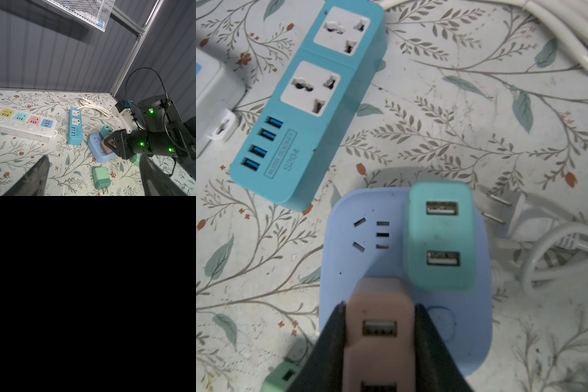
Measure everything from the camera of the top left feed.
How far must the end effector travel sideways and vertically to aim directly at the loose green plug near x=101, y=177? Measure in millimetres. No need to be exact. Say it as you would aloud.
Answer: twenty-three millimetres right and two hundred forty-three millimetres down
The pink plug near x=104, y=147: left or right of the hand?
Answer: right
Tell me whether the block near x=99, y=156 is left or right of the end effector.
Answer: right
